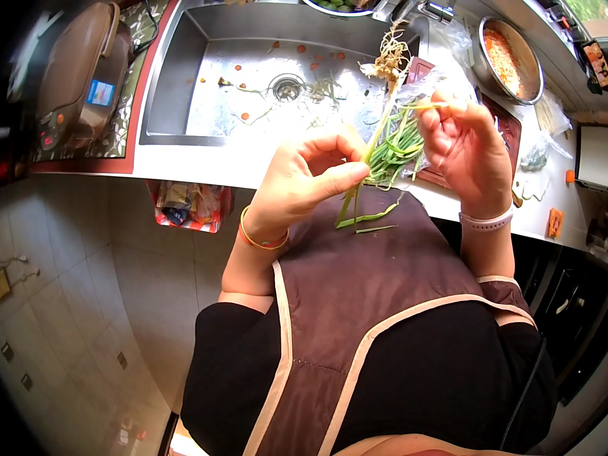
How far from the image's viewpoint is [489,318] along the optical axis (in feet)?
0.576

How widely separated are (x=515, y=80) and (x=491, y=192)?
55.2cm

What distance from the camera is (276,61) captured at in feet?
1.843

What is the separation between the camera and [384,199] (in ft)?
1.249

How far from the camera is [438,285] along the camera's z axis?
203 mm

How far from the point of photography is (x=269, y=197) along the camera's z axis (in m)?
0.197

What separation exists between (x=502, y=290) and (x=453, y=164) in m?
0.182

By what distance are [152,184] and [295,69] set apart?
51.8 centimetres

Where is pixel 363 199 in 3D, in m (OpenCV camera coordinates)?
(0.094, -0.045, 0.362)

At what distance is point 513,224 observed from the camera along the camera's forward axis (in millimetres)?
497

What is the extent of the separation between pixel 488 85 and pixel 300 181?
23.10 inches

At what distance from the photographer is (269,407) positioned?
5.39 inches

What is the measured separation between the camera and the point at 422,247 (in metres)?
0.252

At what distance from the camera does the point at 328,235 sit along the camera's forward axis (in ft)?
0.904

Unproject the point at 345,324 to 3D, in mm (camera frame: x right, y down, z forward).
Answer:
(34, 82, 184)

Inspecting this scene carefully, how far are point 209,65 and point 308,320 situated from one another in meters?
0.739

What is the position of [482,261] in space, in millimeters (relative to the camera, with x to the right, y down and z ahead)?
(223, 44, 230)

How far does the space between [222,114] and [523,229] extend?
3.317 feet
